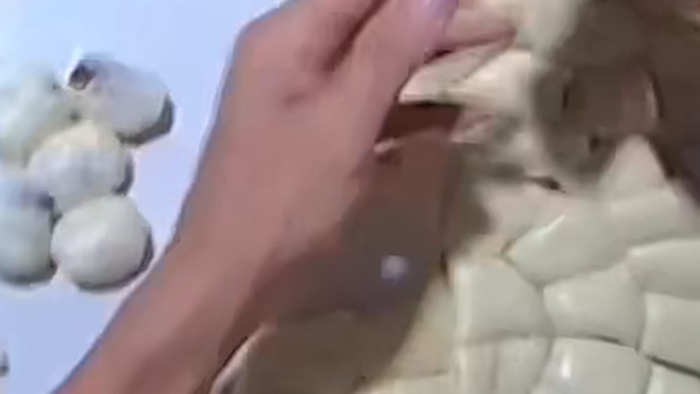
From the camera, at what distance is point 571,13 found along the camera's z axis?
20.38 inches

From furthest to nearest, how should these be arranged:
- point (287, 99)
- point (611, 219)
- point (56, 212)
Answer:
1. point (611, 219)
2. point (56, 212)
3. point (287, 99)

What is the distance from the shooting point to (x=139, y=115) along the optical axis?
0.485 meters

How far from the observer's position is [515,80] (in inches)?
20.14

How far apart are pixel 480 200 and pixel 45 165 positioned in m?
0.191

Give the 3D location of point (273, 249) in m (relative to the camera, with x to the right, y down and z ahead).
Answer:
(-0.023, 0.016, 0.345)

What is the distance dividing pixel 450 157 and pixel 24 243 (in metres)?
0.189

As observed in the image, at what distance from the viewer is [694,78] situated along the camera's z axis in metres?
0.522

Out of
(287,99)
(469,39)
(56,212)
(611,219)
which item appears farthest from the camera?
(611,219)

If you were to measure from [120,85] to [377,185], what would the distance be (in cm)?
12.3

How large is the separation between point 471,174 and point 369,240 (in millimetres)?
54

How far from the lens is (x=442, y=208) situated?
511mm

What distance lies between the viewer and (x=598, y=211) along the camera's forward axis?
0.521 metres

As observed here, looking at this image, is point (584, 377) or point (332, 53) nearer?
point (332, 53)

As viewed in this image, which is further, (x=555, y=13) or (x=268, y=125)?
(x=555, y=13)

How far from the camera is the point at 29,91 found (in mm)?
472

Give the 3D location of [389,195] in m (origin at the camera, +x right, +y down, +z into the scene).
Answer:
(0.018, -0.001, 0.511)

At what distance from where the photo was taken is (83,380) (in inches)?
14.16

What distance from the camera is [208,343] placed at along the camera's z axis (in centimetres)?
35.7

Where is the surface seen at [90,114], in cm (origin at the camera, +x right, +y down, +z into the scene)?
(-11.0, -3.5, 47.7)

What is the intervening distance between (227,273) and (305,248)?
0.084 ft

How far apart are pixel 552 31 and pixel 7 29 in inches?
9.57
